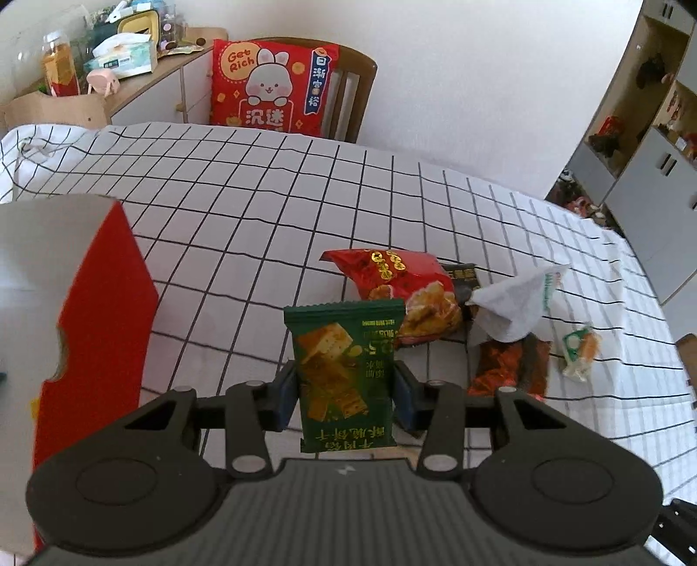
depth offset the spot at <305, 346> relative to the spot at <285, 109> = -0.651 m
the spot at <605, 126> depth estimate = 1.844 m
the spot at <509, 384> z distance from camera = 0.211 m
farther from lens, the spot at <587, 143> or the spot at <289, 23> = the spot at <587, 143>
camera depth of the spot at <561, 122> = 0.858 m
